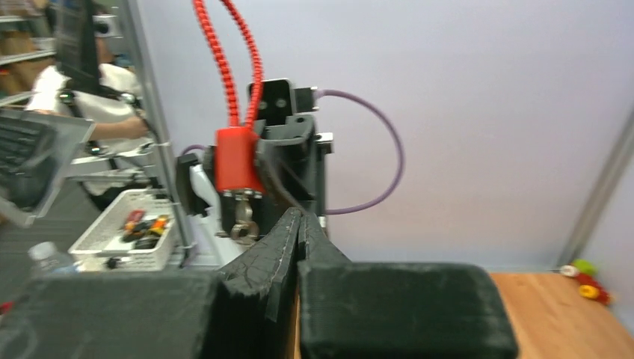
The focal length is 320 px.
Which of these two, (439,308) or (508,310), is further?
(508,310)

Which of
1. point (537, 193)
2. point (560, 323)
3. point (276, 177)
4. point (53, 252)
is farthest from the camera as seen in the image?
point (537, 193)

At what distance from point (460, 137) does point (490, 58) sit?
0.552 feet

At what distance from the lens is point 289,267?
90mm

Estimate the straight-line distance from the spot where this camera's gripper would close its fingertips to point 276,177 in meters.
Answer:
0.027

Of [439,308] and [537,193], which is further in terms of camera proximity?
[537,193]

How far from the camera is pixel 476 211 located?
31.34 inches

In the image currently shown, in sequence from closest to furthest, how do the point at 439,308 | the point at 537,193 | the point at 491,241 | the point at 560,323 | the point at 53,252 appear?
the point at 439,308 < the point at 53,252 < the point at 560,323 < the point at 537,193 < the point at 491,241

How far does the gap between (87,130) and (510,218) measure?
3.072 feet

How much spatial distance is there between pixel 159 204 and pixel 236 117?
39.50 inches

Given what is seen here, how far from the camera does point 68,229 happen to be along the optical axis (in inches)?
93.05

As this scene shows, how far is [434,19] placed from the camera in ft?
1.958

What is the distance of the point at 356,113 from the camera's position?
2.263 ft

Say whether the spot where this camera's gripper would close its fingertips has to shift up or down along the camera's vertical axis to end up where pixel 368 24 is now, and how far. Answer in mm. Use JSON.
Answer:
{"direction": "up", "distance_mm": 309}

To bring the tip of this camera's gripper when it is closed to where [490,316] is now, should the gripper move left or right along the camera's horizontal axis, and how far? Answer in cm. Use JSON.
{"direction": "right", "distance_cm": 2.3}

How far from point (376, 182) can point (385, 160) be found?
0.061 metres

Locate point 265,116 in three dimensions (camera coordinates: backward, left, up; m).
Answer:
(-0.294, 0.045, 0.056)

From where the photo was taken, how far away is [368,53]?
631mm

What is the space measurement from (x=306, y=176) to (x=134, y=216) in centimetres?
96.2

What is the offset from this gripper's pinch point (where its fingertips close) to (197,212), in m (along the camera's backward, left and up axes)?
(-0.360, 0.179, -0.038)

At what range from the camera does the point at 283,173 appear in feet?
0.628

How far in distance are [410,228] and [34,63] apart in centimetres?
453.9

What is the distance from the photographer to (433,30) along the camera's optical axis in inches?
23.87

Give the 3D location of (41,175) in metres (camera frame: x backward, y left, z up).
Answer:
(-0.511, 0.439, 0.004)

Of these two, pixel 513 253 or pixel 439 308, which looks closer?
pixel 439 308

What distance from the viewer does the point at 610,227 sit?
73.7cm

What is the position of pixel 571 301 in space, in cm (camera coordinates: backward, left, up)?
(-73.2, -59.4, -28.6)
